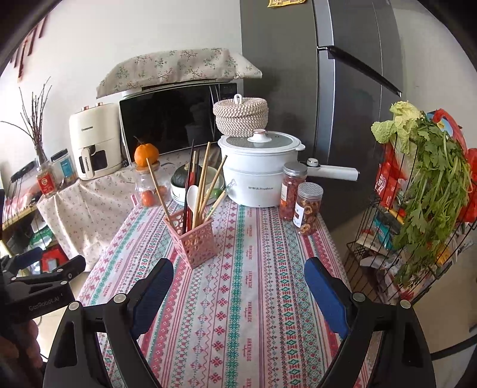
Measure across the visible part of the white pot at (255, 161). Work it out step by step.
True size ≈ 21.2 cm
Opposite edges: (258, 129), (272, 206)
Apparent size = sqrt((272 - 258)^2 + (206 - 129)^2) = 78 px
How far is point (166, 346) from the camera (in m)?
0.220
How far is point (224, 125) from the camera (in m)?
0.488
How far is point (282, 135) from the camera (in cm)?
52.1
